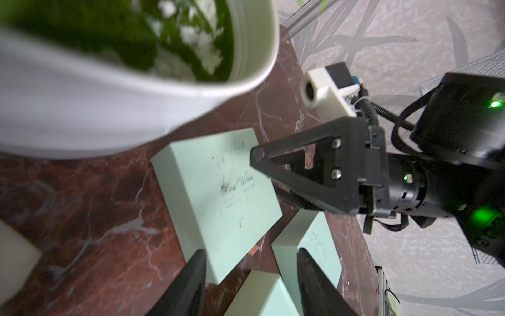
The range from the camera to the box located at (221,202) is 13.4 cm.
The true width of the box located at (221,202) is 9.5 cm.
